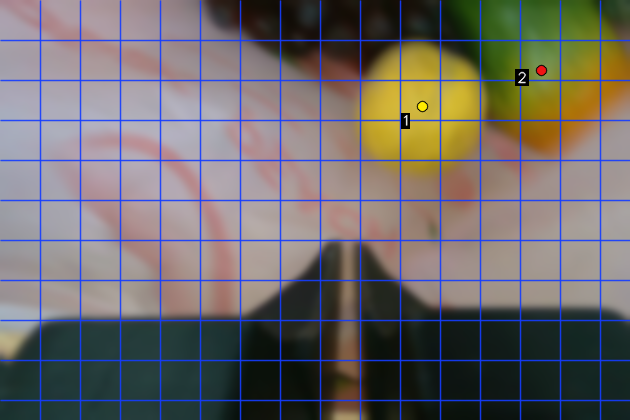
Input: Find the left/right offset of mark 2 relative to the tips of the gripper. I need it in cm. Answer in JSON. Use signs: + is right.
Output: {"right_cm": 10}
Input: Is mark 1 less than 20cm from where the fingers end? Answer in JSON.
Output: {"result": true}
